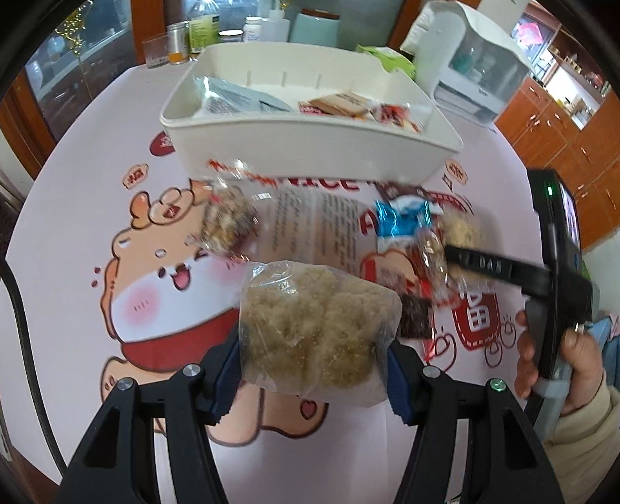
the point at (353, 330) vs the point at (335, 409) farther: point at (335, 409)
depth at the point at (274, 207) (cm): 18.2
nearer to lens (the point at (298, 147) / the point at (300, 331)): point at (300, 331)
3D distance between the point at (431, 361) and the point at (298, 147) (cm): 23.9
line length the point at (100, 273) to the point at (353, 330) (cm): 23.8
